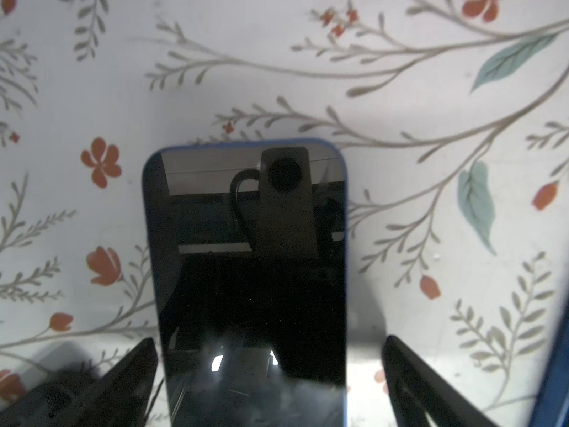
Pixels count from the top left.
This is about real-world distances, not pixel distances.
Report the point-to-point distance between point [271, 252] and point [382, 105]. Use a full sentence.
The segment joining point [271, 252] and point [382, 105] has a length of 6.4 centimetres.
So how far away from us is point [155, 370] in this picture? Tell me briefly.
Along the camera's viewing axis, point [155, 370] is 9.1 centimetres out.
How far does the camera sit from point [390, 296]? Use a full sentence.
From the look of it, point [390, 296] is 9.6 centimetres from the camera.
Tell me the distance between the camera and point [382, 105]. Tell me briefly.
In camera coordinates, point [382, 105] has a depth of 8.7 centimetres.
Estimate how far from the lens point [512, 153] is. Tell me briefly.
Along the camera's viewing axis, point [512, 153] is 9.1 centimetres out.
